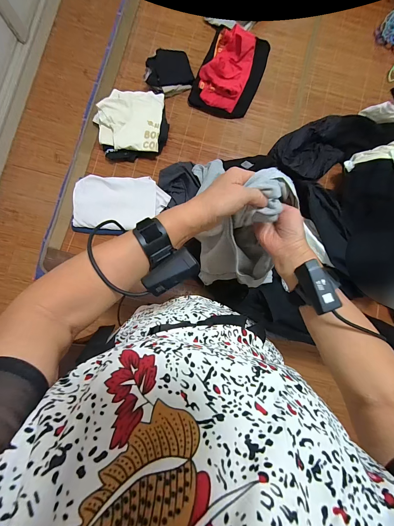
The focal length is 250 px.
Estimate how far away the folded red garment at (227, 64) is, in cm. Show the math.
Endpoints: (247, 30), (208, 106)
True span ≈ 29.8 cm
Span in the image = sqrt((247 - 208)^2 + (106 - 30)^2) = 85 px
Depth = focal length * true span / span in the image = 250 * 29.8 / 85 = 87.6 cm
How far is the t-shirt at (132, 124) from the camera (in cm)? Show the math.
Endpoints: (92, 119), (162, 119)
True span ≈ 24.2 cm
Span in the image = 162 - 92 = 70 px
Depth = focal length * true span / span in the image = 250 * 24.2 / 70 = 86.4 cm
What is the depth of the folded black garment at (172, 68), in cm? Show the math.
Endpoints: (145, 68), (191, 68)
True span ≈ 16.8 cm
Span in the image = 191 - 145 = 46 px
Depth = focal length * true span / span in the image = 250 * 16.8 / 46 = 91.3 cm
